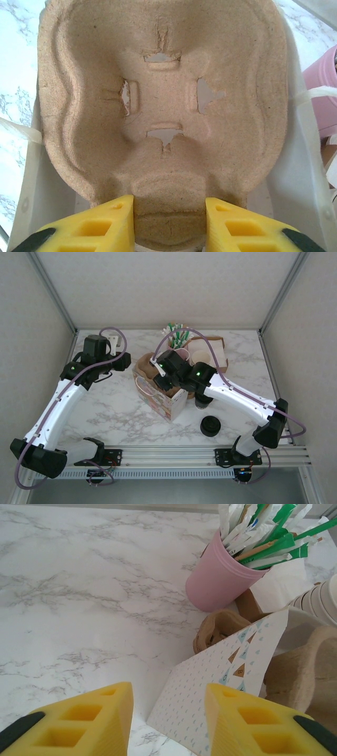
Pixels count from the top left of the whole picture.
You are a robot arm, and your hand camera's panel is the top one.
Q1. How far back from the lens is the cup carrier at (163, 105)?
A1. 12.3 cm

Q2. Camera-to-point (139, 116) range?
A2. 12.2 cm

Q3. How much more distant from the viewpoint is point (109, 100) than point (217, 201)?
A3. 2.6 cm

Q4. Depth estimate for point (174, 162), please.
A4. 9.7 cm

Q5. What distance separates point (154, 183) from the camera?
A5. 8.9 cm

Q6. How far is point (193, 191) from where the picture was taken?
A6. 8.9 cm

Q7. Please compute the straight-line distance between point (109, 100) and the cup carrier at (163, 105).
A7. 3.1 cm

